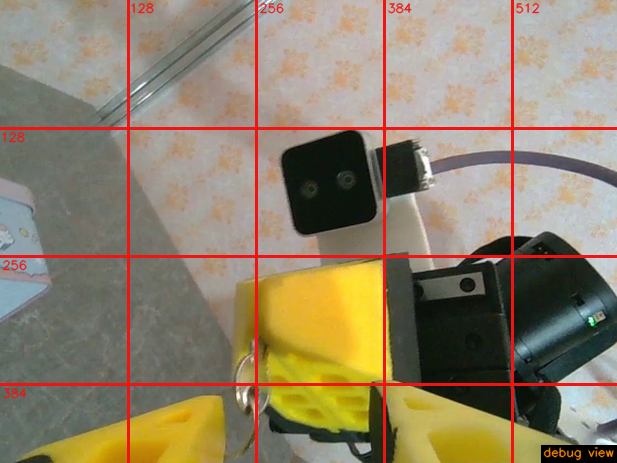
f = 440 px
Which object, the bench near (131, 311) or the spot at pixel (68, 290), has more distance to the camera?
The bench near (131, 311)
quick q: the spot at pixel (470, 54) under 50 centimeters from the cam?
No
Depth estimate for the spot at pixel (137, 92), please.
78.8 centimeters
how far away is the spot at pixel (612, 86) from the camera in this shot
66.7 centimeters
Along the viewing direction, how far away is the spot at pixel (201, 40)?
76.9 centimeters
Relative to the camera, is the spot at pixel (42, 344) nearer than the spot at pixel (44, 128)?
Yes
